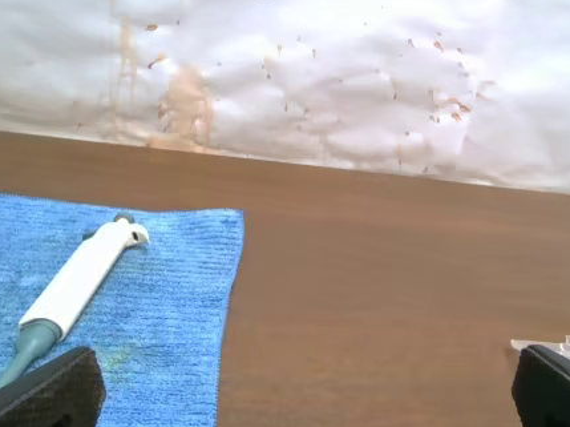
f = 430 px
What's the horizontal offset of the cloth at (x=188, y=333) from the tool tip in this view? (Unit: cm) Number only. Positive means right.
-9.2
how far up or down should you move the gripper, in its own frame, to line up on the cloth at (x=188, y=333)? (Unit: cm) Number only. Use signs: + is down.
14.6
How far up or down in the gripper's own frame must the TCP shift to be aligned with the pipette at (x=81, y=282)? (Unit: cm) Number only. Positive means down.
11.6
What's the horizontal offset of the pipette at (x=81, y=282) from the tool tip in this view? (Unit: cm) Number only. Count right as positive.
-17.6
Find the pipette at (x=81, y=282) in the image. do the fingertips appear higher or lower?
lower
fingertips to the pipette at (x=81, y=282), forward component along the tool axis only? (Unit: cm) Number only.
18.5
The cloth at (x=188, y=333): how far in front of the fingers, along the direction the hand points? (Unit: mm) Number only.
169
